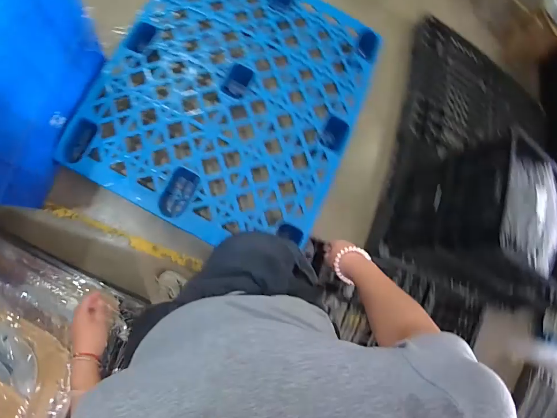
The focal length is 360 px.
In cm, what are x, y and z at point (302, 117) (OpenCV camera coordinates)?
(10.1, -34.8, 135.2)

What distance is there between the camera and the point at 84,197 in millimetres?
1242

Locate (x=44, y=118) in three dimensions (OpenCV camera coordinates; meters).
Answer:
(-0.754, -0.301, 0.959)

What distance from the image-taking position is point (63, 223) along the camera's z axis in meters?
1.202

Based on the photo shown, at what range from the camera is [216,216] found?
1277 millimetres

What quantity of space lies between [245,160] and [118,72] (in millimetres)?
595

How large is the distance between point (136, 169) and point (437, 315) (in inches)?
57.10

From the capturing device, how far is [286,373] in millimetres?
219

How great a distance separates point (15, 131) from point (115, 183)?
1.435 ft

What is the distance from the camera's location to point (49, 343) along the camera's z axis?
0.561m

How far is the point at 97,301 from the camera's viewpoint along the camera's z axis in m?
0.515

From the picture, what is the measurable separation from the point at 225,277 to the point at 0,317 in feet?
1.560

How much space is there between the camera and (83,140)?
1.244 m

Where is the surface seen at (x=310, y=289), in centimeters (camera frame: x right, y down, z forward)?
(5.3, 12.4, 55.2)

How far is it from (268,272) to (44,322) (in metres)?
0.572

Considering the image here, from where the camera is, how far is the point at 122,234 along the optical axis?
1272 millimetres

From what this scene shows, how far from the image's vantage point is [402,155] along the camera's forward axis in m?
1.453
